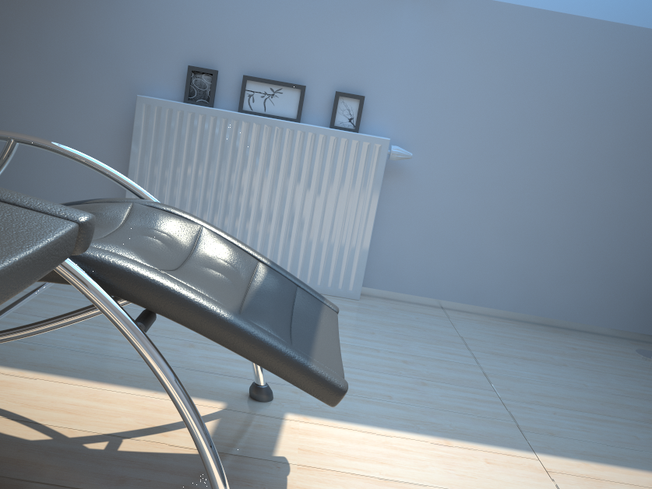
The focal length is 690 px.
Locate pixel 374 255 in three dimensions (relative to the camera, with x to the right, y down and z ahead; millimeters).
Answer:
(243, 57, 3495)

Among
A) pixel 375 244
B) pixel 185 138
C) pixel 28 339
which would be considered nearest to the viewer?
pixel 28 339

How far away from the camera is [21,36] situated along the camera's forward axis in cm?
326

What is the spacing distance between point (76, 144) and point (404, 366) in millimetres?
1947

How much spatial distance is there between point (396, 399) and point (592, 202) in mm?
1765

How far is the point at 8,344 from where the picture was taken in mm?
2137

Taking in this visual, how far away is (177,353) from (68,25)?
1834 mm

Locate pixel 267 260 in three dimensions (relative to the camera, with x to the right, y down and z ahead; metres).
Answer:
(-0.16, 0.04, 1.91)

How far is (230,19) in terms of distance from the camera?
3.27 meters

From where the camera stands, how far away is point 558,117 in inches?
133

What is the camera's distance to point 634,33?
3311mm

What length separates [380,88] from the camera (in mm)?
3339

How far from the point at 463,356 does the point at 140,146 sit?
176 cm

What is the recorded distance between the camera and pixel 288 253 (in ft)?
11.0

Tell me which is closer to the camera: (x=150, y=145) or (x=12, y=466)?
(x=12, y=466)

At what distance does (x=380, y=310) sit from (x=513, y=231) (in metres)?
0.80

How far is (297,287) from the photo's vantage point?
1.89 metres

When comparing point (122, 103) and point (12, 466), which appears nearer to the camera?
point (12, 466)

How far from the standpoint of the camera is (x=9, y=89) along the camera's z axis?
331cm

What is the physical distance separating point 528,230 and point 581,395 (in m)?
1.07

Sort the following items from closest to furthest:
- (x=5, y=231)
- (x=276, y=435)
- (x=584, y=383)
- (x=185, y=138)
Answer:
(x=5, y=231) < (x=276, y=435) < (x=584, y=383) < (x=185, y=138)

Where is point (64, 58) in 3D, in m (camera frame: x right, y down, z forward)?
(-1.25, -0.89, 3.28)
